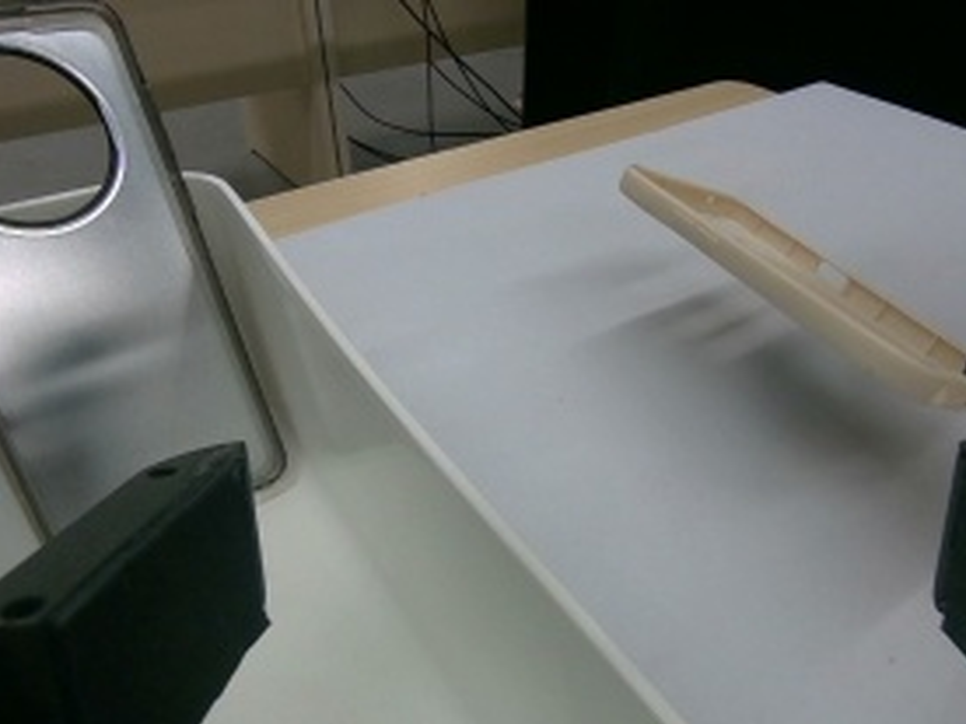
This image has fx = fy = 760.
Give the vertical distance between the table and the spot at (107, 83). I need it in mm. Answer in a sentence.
The spot at (107, 83) is 127mm above the table.
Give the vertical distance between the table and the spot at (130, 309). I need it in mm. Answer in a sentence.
Relative to the table, the height of the spot at (130, 309) is 68mm.
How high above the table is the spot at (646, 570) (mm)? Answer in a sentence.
Measured up from the table, the spot at (646, 570) is at 0mm.
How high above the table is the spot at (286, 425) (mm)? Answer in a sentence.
Relative to the table, the height of the spot at (286, 425) is 19mm.
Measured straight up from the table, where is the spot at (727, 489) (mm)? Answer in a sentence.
The spot at (727, 489) is 0mm above the table.
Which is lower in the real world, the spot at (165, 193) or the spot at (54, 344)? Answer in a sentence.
The one that's lower is the spot at (54, 344).
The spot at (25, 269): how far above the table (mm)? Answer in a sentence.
The spot at (25, 269) is 85mm above the table.
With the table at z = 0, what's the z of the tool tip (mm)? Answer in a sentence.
The tool tip's height over the table is 130mm.
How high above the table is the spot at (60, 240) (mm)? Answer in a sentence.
Measured up from the table, the spot at (60, 240) is at 90mm.
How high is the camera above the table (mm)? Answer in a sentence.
The lens's height over the table is 211mm.
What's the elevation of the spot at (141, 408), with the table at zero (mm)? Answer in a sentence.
Measured up from the table, the spot at (141, 408) is at 40mm.
